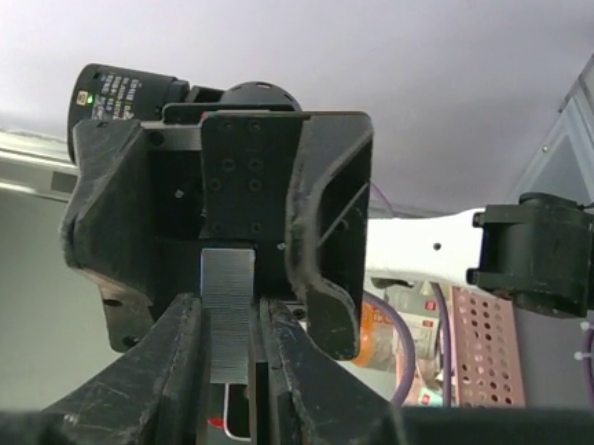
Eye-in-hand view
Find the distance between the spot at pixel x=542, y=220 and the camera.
Approx. 0.459 m.
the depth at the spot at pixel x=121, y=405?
Approx. 0.075 m.
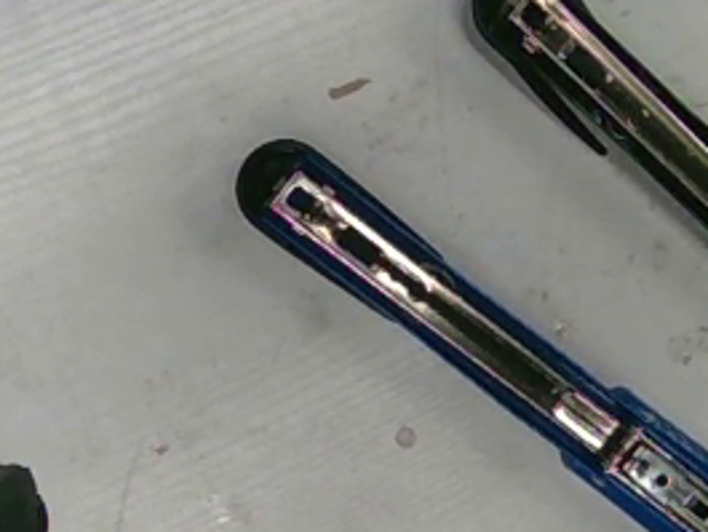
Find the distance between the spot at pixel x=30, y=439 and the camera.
Approx. 0.355 m.
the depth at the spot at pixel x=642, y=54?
Approx. 0.360 m.
